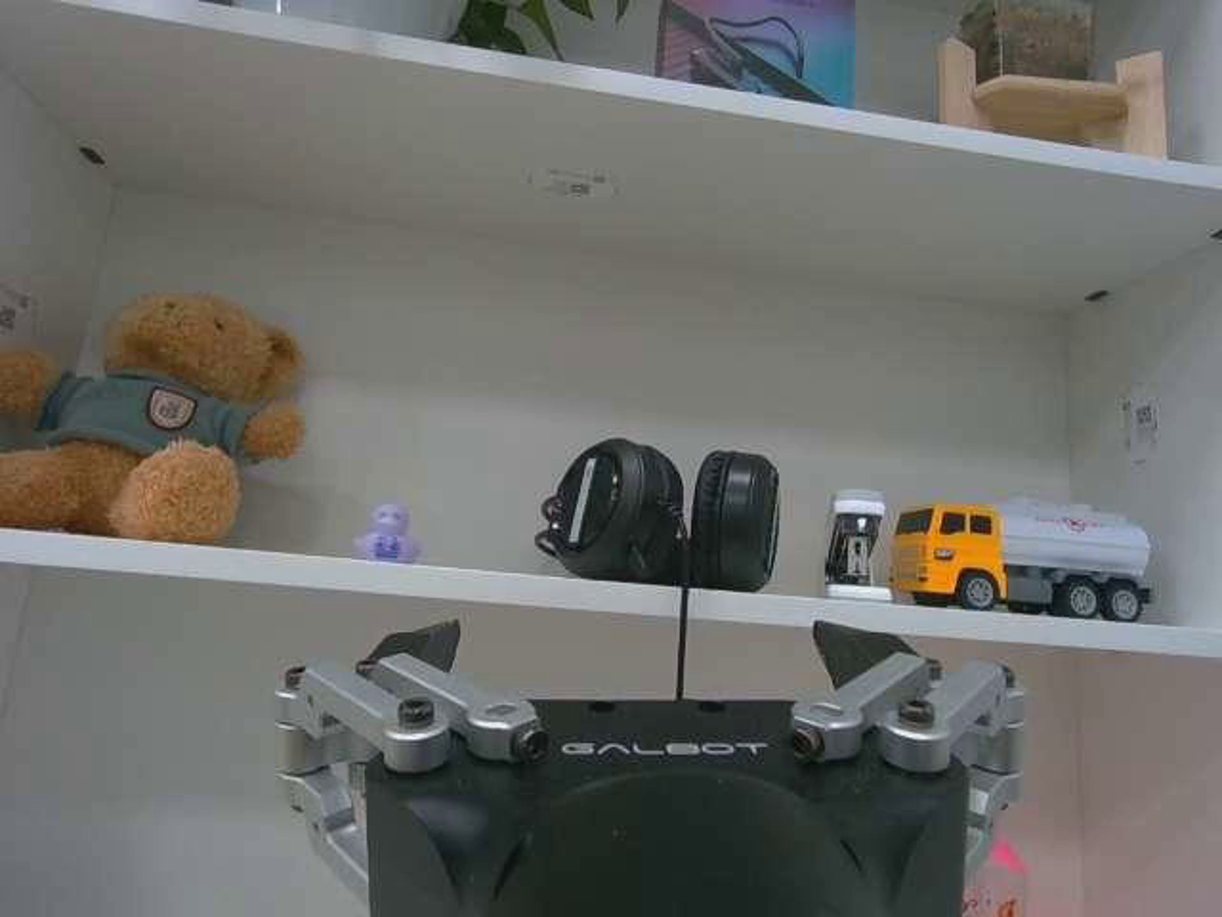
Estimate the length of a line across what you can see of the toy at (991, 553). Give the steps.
True size ≈ 20.2 cm
Edges: (895, 545), (1146, 566)
Size in the image = √((1146 − 895)² + (566 − 545)²) = 252 px
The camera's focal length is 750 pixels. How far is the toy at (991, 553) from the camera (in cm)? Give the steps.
Depth = focal length × true size / size in the image = 750 × 20.2 / 252 = 60.1 cm
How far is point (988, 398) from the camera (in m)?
0.766
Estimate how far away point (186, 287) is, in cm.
67.9
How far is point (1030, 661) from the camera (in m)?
0.718
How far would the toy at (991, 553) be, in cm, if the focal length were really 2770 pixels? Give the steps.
Depth = focal length × true size / size in the image = 2770 × 20.2 / 252 = 222.0 cm
